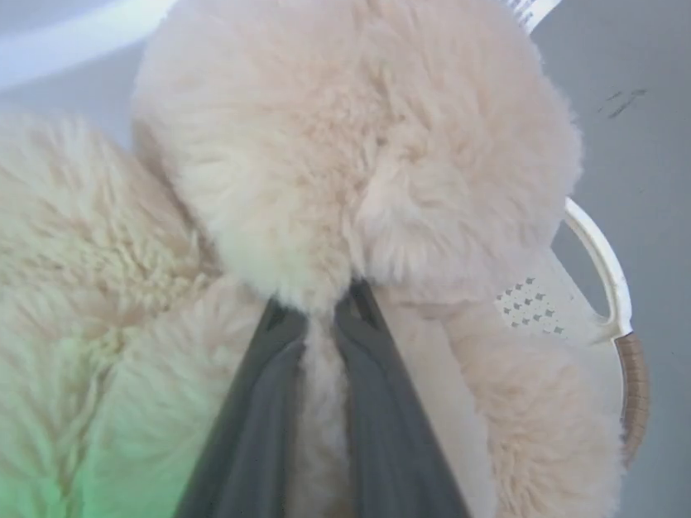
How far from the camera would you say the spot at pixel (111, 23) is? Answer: Roughly 18.7 centimetres.
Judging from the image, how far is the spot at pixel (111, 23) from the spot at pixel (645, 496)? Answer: Roughly 52.5 centimetres.
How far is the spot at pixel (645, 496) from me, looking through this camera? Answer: Roughly 35.5 centimetres.
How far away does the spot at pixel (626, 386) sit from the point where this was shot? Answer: Roughly 24.2 centimetres.
